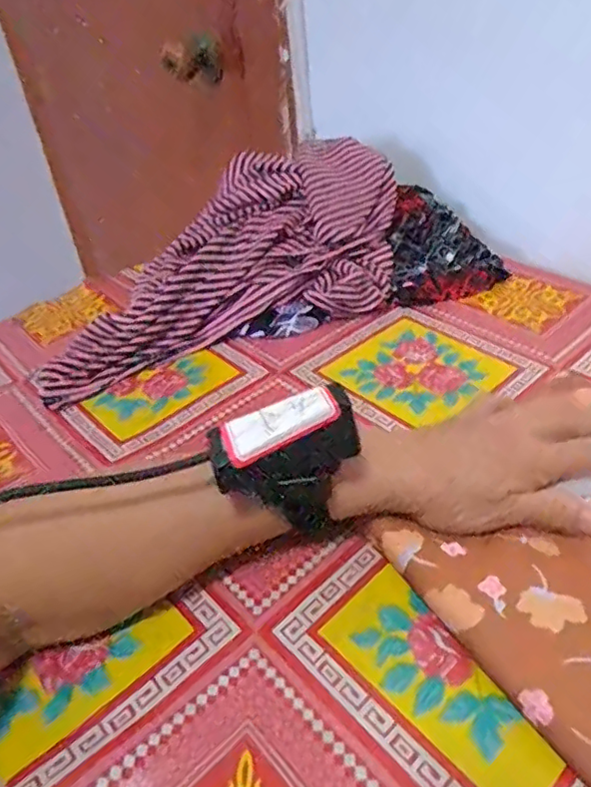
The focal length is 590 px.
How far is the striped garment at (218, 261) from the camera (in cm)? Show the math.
Endpoints: (35, 373), (394, 263)
Real size ≈ 34.5 cm
Apparent size = √((394 − 35)² + (373 − 263)²) = 375 px
Depth = focal length × real size ÷ apparent size = 590 × 34.5 ÷ 375 = 54.3 cm
